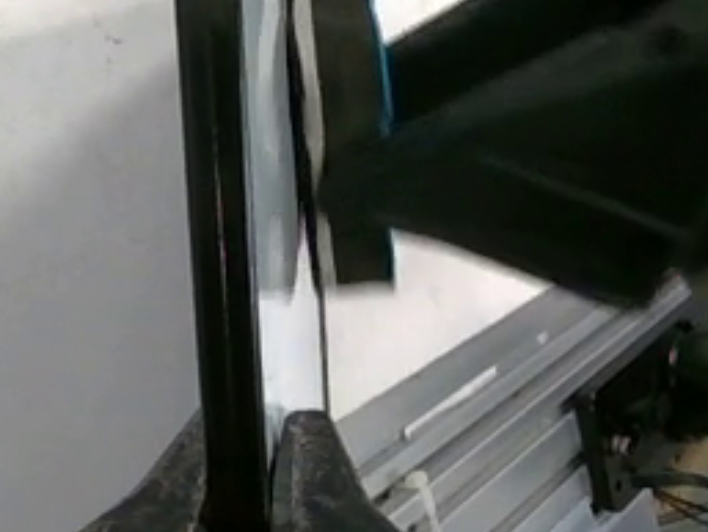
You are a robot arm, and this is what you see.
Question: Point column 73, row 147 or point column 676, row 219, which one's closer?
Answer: point column 676, row 219

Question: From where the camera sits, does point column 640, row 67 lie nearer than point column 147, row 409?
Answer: yes

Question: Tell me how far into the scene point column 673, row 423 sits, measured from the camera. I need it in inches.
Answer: about 23.7 inches

